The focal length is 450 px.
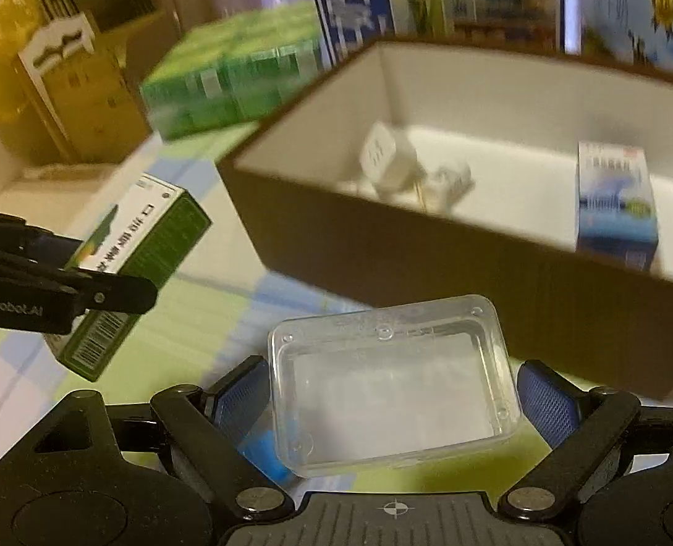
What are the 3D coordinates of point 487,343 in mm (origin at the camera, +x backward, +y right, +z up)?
(-156, 53, -25)

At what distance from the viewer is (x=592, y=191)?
32.7cm

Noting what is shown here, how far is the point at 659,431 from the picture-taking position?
0.07m

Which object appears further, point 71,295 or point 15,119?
point 15,119

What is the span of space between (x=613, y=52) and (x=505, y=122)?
0.18 metres

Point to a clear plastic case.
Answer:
(393, 390)

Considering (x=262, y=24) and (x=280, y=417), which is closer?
(x=280, y=417)

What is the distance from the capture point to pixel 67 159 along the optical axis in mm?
1376

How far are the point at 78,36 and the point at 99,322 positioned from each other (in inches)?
64.08

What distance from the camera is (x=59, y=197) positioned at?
1279 mm

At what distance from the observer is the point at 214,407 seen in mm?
101

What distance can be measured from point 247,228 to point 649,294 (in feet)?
0.98

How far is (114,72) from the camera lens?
1.08 meters

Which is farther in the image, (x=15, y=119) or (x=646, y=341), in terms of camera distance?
(x=15, y=119)

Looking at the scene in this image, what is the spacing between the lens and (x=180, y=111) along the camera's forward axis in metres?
0.60

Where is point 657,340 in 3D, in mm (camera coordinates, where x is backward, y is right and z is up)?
(-206, 173, -39)

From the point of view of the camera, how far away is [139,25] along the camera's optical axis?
1.13m

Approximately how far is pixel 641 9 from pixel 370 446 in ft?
1.56
